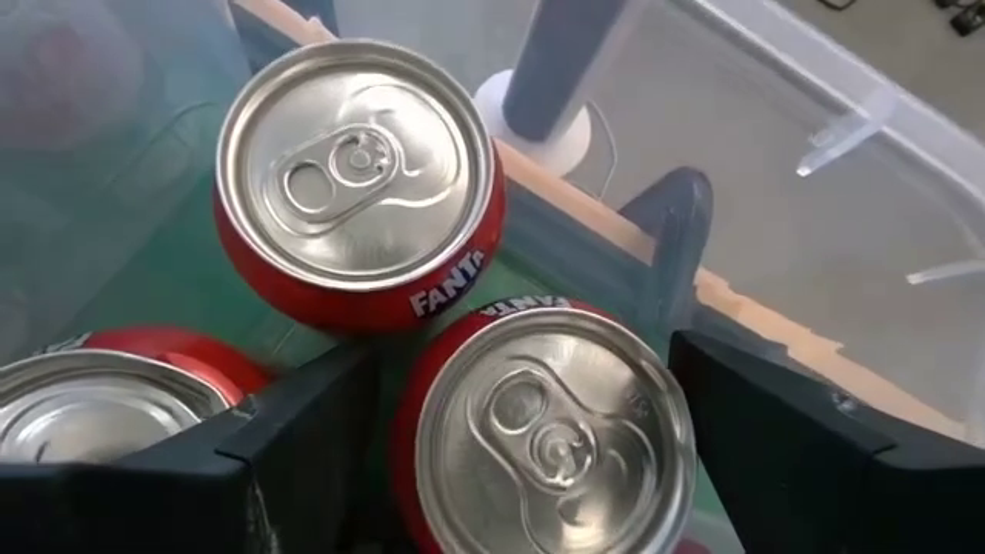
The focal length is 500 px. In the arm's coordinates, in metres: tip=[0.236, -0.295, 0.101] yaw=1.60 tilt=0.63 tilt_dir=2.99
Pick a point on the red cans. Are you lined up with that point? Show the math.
Red cans: pixel (357, 185)
Spot straight below the gripper: (538, 361)
Error right in the image ≈ -0.038 m
Error up in the image ≈ 0.030 m
Image right, in the arm's axes = (cos(yaw), sin(yaw)) = (cos(1.60), sin(1.60)) = (-0.029, 1.000)
Image up, in the arm's axes = (-sin(yaw), cos(yaw)) = (-1.000, -0.029)
Move = error right * image right + error up * image up = -0.038 * (-0.029, 1.000) + 0.030 * (-1.000, -0.029) = (-0.029, -0.039) m
New position = tip + move = (0.236, -0.295) + (-0.029, -0.039) = (0.207, -0.334) m
Distance to move = sqrt((-0.029)^2 + (-0.039)^2) = 0.049 m
Lined up (within 0.02 m)? 0.049 >= 0.02, so no
